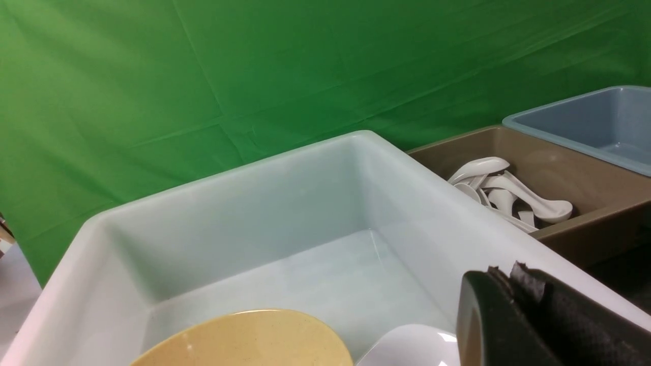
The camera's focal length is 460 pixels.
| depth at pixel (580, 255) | 451 millimetres |
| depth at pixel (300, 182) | 624 millimetres |
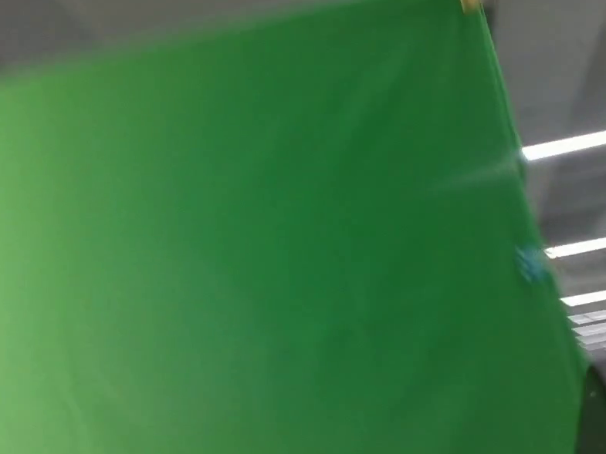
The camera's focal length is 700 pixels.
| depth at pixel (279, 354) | 334 millimetres |
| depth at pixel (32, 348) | 366 millimetres |
